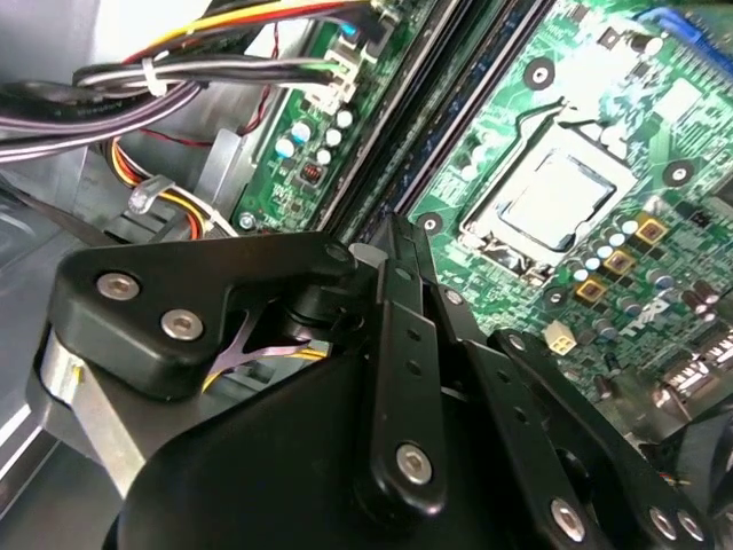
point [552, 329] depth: 0.232 m.
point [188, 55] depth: 0.130 m.
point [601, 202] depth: 0.194 m.
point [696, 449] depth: 0.191 m.
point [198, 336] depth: 0.074 m.
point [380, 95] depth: 0.181 m.
